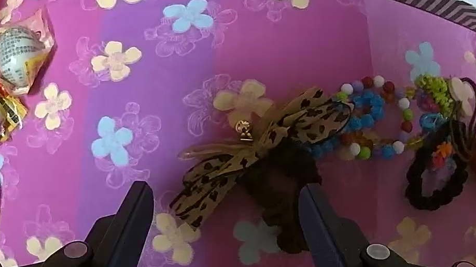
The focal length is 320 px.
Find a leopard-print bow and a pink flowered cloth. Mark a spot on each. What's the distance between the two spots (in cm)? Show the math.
Leopard-print bow: pixel (310, 118), depth ≈ 19.4 cm
Pink flowered cloth: pixel (164, 31), depth ≈ 26.3 cm
Offset in the image plane ≈ 12.8 cm
Depth offset = 26.3 - 19.4 = 6.9 cm
Distance = sqrt(offset in the image plane^2 + depth offset^2) = sqrt(12.8^2 + 6.9^2) = 14.5 cm
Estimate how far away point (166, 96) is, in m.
0.25
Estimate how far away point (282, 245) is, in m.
0.21
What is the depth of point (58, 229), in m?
0.24
